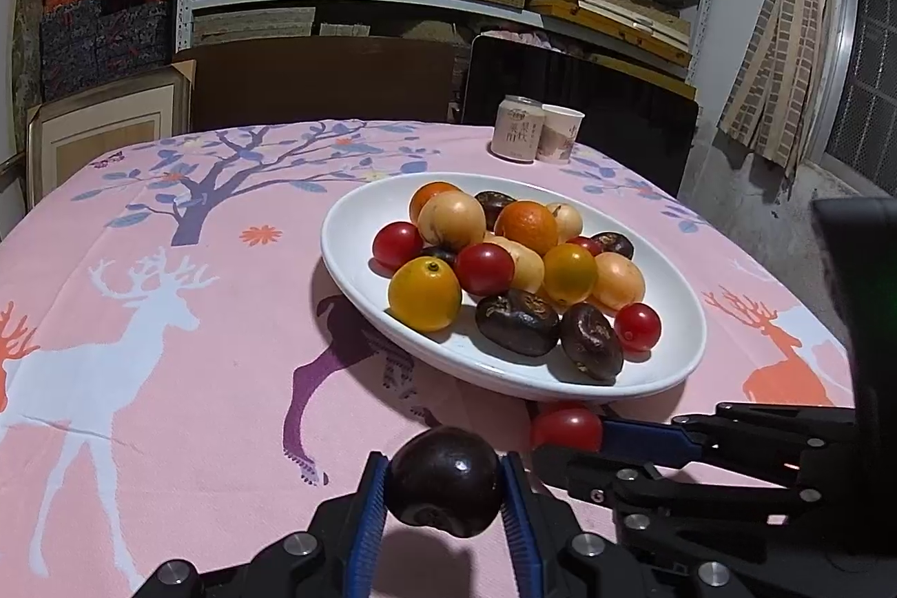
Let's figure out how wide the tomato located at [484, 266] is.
about 1.2 in

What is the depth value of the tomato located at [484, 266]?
about 8.2 in

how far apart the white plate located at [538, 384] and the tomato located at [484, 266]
about 2.9 in

